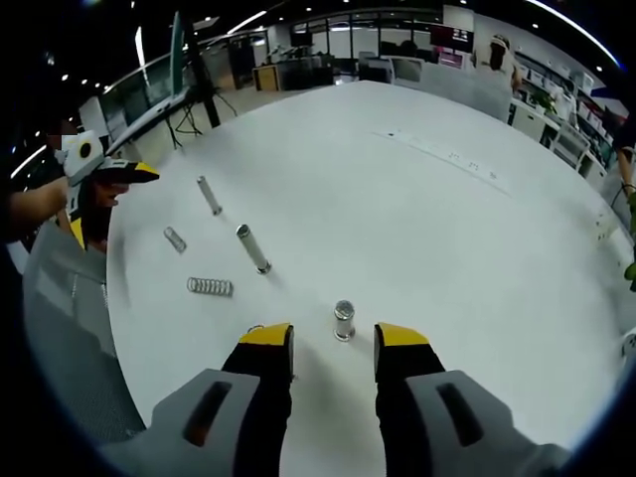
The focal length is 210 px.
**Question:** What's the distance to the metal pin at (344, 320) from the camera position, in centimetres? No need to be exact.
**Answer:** 12 centimetres.

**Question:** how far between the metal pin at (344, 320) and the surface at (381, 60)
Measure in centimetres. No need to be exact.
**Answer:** 523 centimetres.

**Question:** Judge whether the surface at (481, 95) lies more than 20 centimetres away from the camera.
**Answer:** Yes.

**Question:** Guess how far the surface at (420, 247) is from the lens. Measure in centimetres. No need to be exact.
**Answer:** 20 centimetres.

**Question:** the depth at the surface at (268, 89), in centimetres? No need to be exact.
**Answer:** 413 centimetres.

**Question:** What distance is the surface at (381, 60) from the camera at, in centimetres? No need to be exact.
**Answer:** 336 centimetres.

